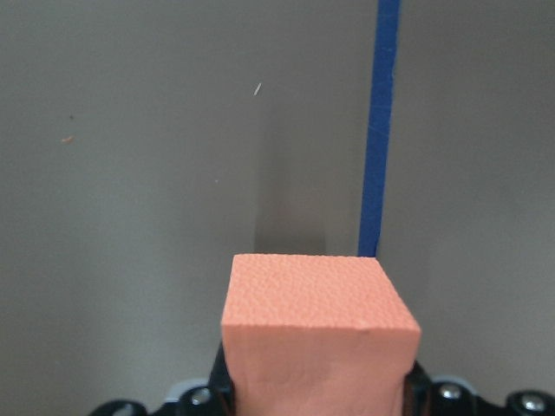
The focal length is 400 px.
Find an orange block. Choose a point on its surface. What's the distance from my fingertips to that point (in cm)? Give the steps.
Where the fingertips would meet: pixel (309, 354), depth ≈ 16.0 cm
Orange block: pixel (321, 333), depth ≈ 11.5 cm
Forward = object depth - fingertip depth = 11.5 - 16.0 = -4.5 cm
Right of the fingertips ≈ 0.0 cm
Down from the fingertips ≈ -2.2 cm
Total distance = sqrt(forward^2 + right^2 + down^2) = sqrt((-4.5)^2 + 0.0^2 + (-2.2)^2) = 5.0 cm
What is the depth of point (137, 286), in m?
0.195
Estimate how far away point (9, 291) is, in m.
0.195
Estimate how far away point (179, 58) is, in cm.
17.8
